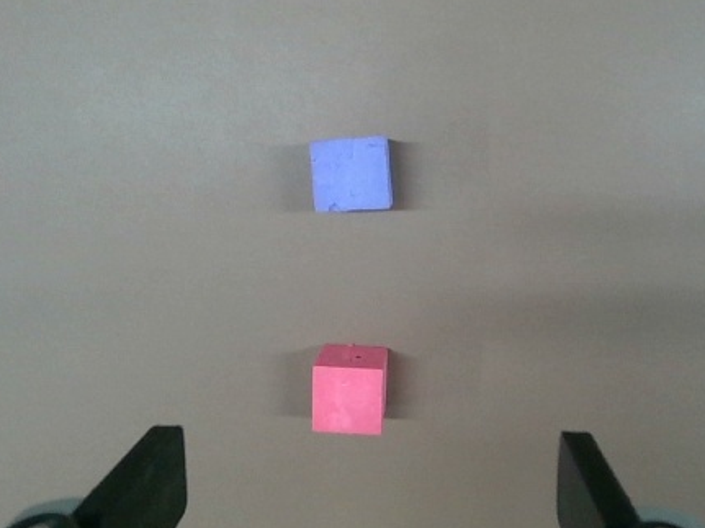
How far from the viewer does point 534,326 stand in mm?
578

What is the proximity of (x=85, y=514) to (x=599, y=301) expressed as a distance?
1.713 feet

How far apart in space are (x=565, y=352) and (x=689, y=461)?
0.163m

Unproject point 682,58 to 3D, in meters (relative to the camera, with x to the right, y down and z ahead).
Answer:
(0.290, -0.181, 0.521)

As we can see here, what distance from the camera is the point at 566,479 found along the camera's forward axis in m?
0.140

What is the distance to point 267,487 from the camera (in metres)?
0.637

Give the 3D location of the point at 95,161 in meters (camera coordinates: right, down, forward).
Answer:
(-0.233, -0.095, 0.597)

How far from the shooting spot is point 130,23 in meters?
0.571

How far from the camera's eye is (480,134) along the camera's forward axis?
1.817 ft

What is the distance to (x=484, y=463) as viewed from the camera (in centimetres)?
60.7

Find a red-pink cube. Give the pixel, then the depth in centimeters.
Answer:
[350, 391], 54.9 centimeters

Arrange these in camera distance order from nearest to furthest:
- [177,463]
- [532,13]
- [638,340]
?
[177,463], [532,13], [638,340]

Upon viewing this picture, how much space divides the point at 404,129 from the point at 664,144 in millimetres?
233

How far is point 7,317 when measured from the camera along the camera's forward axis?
2.080 feet

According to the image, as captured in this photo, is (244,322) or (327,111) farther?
(244,322)

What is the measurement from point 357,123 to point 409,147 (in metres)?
0.052

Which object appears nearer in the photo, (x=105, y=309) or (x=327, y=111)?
(x=327, y=111)

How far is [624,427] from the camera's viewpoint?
586 millimetres

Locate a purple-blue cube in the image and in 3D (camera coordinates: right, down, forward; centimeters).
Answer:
(354, 175), at (0.2, -7.2, 51.4)
